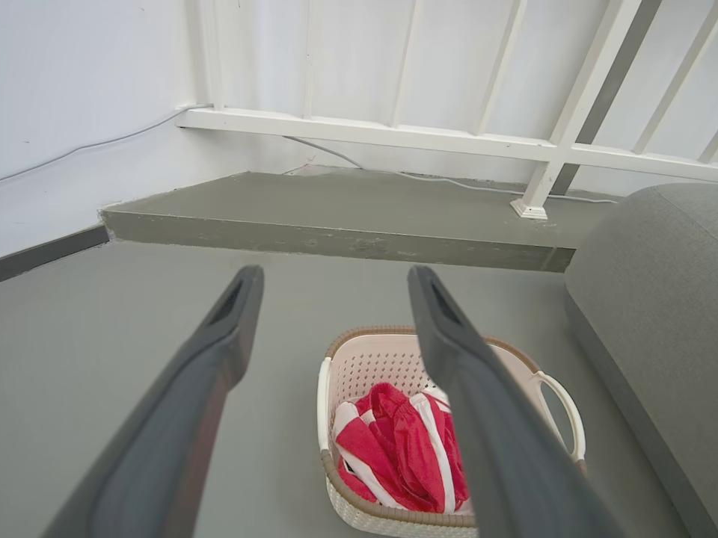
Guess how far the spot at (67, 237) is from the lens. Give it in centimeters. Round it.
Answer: 69 centimeters.
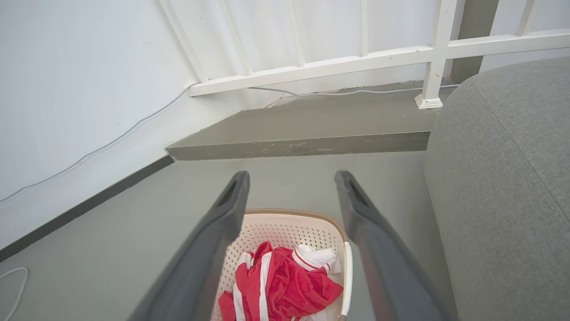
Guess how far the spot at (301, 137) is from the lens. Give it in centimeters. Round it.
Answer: 75 centimeters.
